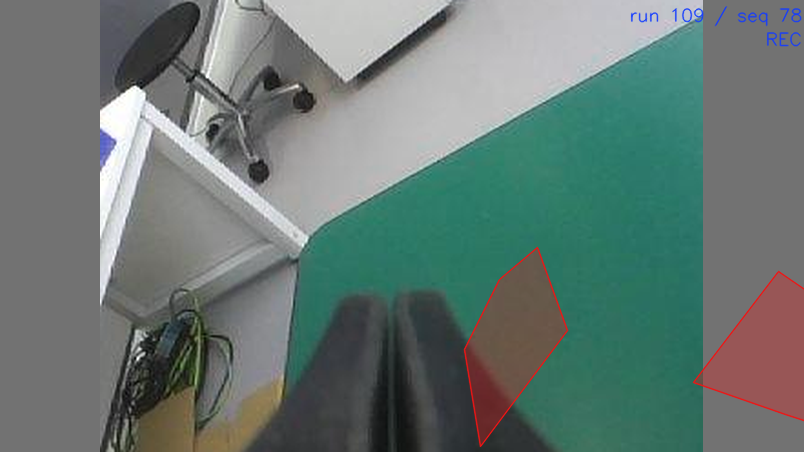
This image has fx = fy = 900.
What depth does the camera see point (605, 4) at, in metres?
Its depth is about 2.16 m.
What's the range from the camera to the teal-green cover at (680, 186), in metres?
About 0.53 m from the camera.
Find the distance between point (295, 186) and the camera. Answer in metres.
The camera is 2.63 m from point (295, 186).
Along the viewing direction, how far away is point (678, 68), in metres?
Around 0.59 m.
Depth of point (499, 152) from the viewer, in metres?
That's 0.67 m.
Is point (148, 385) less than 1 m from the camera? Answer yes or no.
No.
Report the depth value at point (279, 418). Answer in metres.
0.09 m from the camera.
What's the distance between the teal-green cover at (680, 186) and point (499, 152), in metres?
roughly 0.16 m
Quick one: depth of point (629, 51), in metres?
I'd say 2.00 m.
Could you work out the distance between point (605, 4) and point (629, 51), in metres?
Close to 0.21 m.
